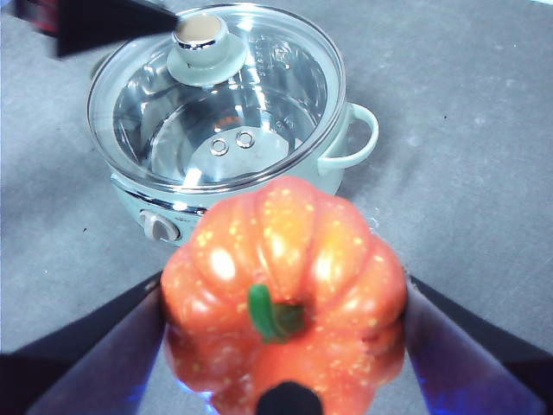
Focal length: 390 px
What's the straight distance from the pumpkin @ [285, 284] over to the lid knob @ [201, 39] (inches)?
10.8
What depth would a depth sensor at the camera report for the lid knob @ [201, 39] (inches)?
12.3
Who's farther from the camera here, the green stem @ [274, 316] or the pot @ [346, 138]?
pot
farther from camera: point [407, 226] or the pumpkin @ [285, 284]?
point [407, 226]
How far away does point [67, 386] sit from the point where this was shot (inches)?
2.1
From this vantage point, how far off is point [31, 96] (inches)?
23.2
